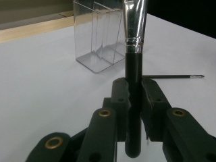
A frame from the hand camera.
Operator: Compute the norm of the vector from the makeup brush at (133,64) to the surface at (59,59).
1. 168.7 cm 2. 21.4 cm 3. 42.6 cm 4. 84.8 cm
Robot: 2
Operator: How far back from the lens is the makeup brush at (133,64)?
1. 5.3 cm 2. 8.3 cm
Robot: 2
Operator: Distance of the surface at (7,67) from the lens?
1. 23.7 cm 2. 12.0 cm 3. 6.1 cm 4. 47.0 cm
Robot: 1
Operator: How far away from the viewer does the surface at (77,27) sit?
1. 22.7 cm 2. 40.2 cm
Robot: 1
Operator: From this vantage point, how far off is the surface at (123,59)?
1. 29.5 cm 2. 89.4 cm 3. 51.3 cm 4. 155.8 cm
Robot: 1
